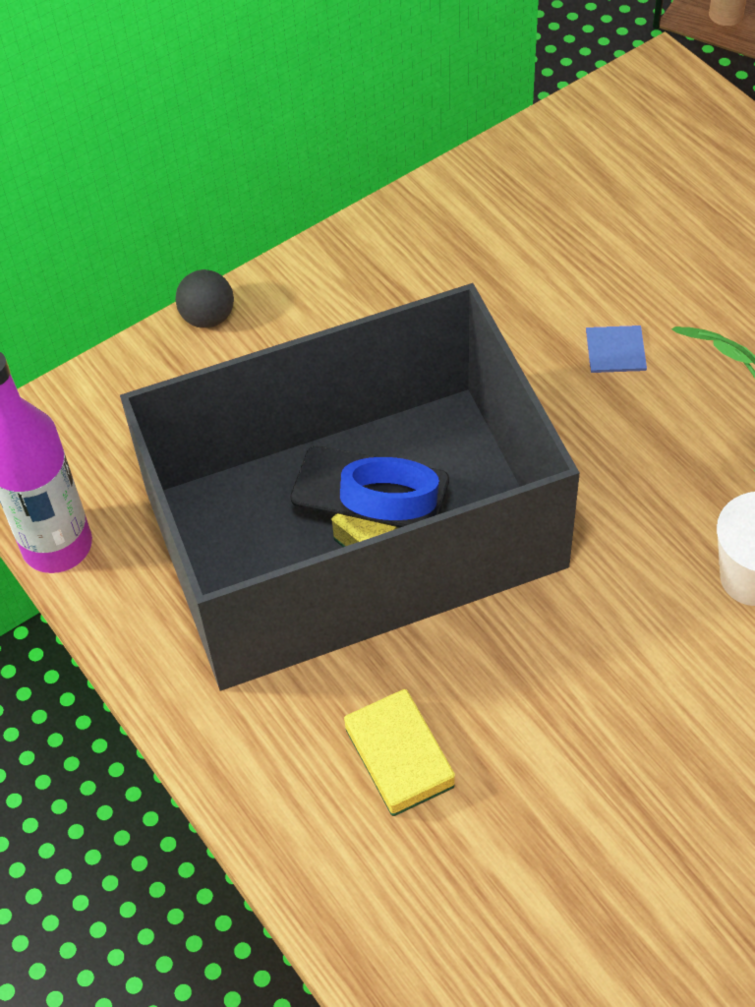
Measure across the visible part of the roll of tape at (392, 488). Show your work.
True span ~ 9.7 cm
Endpoints: (340, 488), (437, 488)
Span in pixels = 437 - 340 = 97 px
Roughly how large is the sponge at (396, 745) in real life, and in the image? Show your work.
True span ~ 10.6 cm
Endpoints: (374, 703), (426, 801)
Span in pixels = sqrt((426 - 374)**2 + (801 - 703)**2) = 111 px
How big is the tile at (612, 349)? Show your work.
True span ~ 6.2 cm
Endpoints: (587, 350), (642, 348)
Span in pixels = sqrt((642 - 587)**2 + (350 - 348)**2) = 55 px
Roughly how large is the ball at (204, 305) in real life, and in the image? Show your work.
True span ~ 6.5 cm
Endpoints: (204, 269), (204, 327)
Span in pixels = 327 - 269 = 58 px
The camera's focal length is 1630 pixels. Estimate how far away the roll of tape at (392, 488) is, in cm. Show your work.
Distance from the camera = focal length * true span / span in pixels = 1630 * 9.7 / 97 = 163.0 cm
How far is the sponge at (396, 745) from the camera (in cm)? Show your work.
Distance from the camera = focal length * true span / span in pixels = 1630 * 10.6 / 111 = 155.7 cm
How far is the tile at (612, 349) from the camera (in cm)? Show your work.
Distance from the camera = focal length * true span / span in pixels = 1630 * 6.2 / 55 = 183.7 cm
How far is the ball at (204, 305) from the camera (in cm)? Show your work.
Distance from the camera = focal length * true span / span in pixels = 1630 * 6.5 / 58 = 182.7 cm
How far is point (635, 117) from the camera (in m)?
2.05
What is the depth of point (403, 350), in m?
1.72
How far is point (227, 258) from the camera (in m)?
2.34
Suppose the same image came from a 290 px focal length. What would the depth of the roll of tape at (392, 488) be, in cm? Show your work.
Distance from the camera = focal length * true span / span in pixels = 290 * 9.7 / 97 = 29.0 cm
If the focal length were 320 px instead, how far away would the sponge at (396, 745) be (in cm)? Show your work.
Distance from the camera = focal length * true span / span in pixels = 320 * 10.6 / 111 = 30.6 cm
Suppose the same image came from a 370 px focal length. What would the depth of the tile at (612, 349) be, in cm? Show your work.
Distance from the camera = focal length * true span / span in pixels = 370 * 6.2 / 55 = 41.7 cm
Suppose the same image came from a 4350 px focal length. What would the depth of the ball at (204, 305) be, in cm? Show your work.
Distance from the camera = focal length * true span / span in pixels = 4350 * 6.5 / 58 = 487.5 cm
